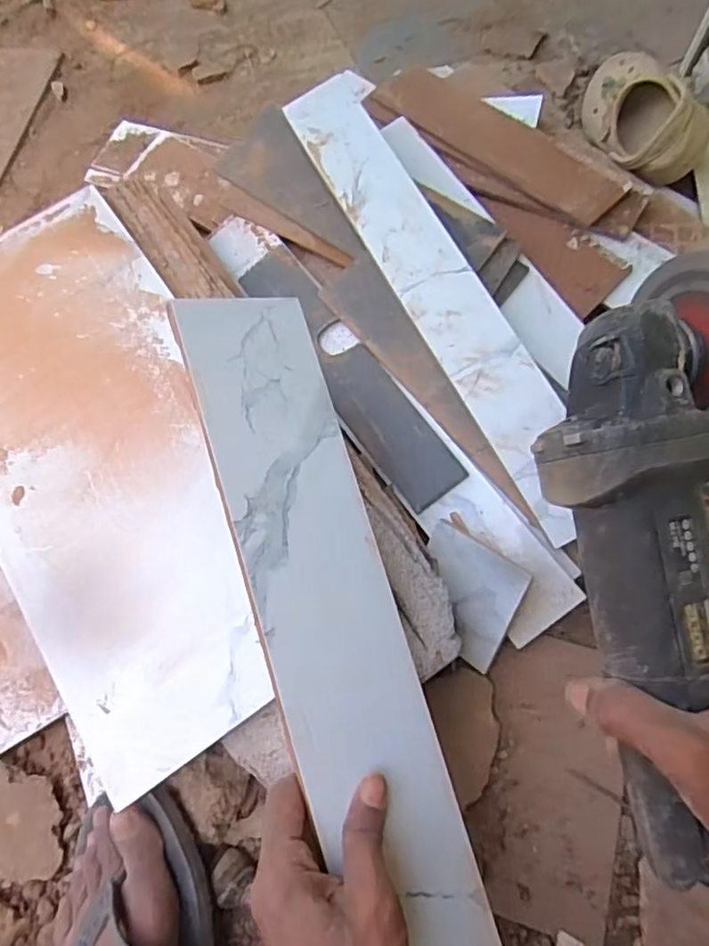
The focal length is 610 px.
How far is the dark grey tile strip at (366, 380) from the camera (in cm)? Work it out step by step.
Edge pixels: (255, 263), (444, 495)
Real size ≈ 27.8 cm
Apparent size = sqrt((444 - 255)^2 + (495 - 263)^2) = 299 px
Distance = focal length * real size / apparent size = 610 * 27.8 / 299 = 56.7 cm
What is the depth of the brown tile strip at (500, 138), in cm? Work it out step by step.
Edge pixels: (392, 78), (610, 209)
Real size ≈ 26.2 cm
Apparent size = sqrt((610 - 392)^2 + (209 - 78)^2) = 254 px
Distance = focal length * real size / apparent size = 610 * 26.2 / 254 = 62.9 cm
